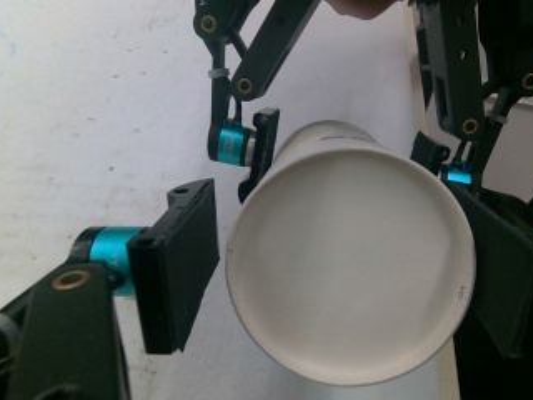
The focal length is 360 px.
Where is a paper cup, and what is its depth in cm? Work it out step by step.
Location: (352, 257)
Edge pixels: (247, 201), (454, 329)
Size in pixels = sqrt((454 - 247)^2 + (329 - 201)^2) = 243 px
True size ≈ 5.3 cm
Depth = focal length * true size / size in pixels = 360 * 5.3 / 243 = 7.9 cm
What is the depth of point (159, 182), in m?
0.224
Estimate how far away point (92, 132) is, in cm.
23.8
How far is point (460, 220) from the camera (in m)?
0.076
